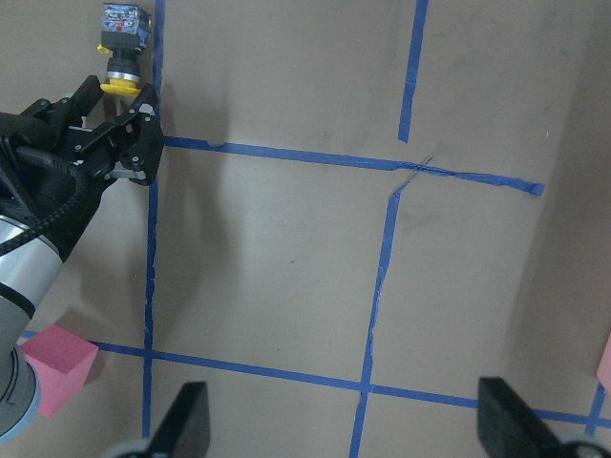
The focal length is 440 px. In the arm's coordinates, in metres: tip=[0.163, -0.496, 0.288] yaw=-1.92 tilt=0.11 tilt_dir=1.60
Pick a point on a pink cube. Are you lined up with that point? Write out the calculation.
Pink cube: at (62, 357)
Spot straight below the gripper: (352, 245)
Error right in the image ≈ -0.304 m
Error up in the image ≈ -0.111 m
Image right, in the arm's axes = (cos(yaw), sin(yaw)) = (cos(-1.92), sin(-1.92)) = (-0.342, -0.940)
Image up, in the arm's axes = (-sin(yaw), cos(yaw)) = (0.940, -0.342)
Move = error right × image right + error up × image up = -0.304 × (-0.342, -0.940) + (-0.111) × (0.940, -0.342) = (0.000, 0.324) m
Target = tip + move = (0.163, -0.496) + (0.000, 0.324) = (0.163, -0.172) m
Distance to move = √(0.000² + 0.324²) = 0.324 m
Lined up (within 0.02 m)? 0.324 ≥ 0.02, so no
